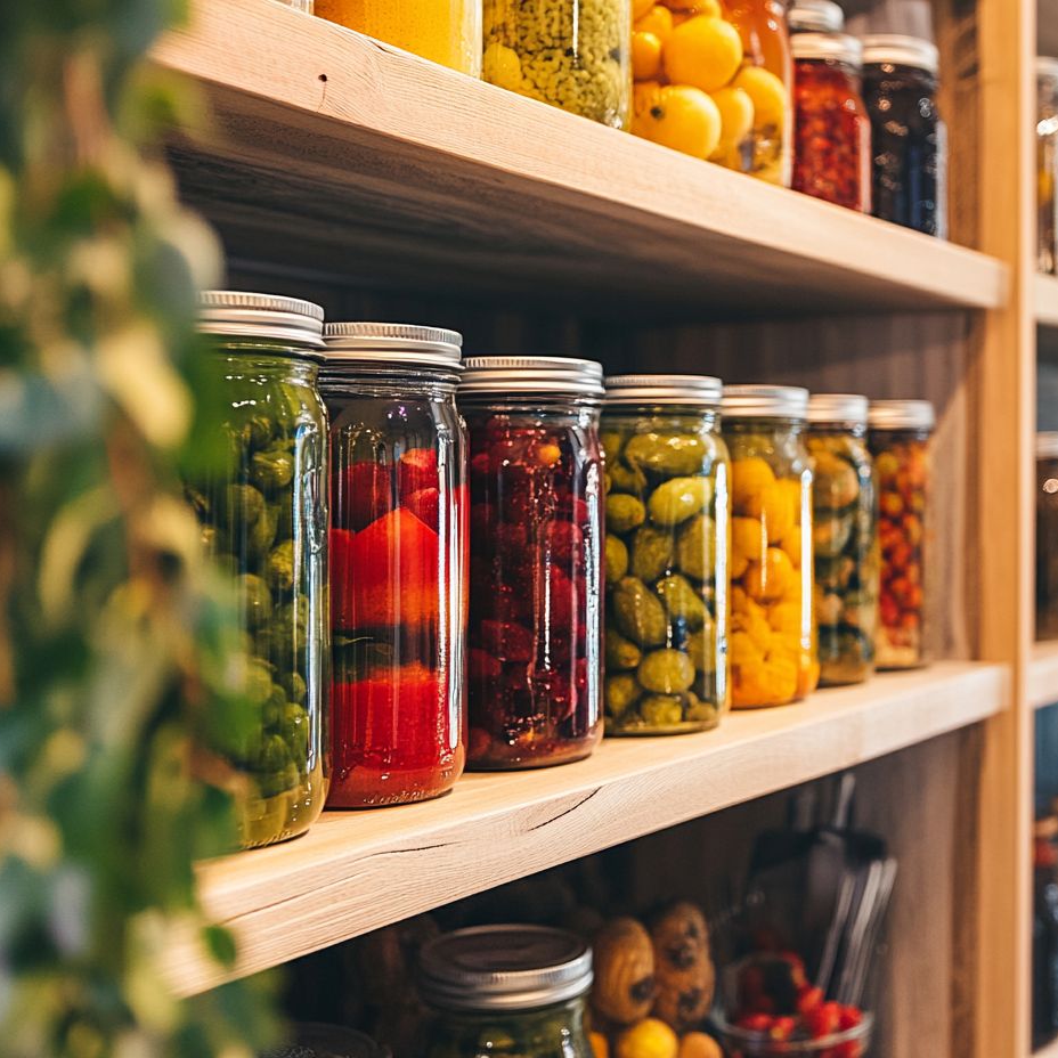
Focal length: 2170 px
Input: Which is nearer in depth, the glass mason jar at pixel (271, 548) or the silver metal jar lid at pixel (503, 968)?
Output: the glass mason jar
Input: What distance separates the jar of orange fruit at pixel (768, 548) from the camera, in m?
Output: 1.258 m
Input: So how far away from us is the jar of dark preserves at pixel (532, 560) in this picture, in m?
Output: 1.062 m
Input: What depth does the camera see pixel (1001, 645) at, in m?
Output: 1.470 m
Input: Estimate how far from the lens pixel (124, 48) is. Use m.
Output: 0.606 m
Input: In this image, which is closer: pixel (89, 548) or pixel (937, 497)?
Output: pixel (89, 548)
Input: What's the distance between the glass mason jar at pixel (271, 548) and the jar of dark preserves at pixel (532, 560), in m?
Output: 0.189 m
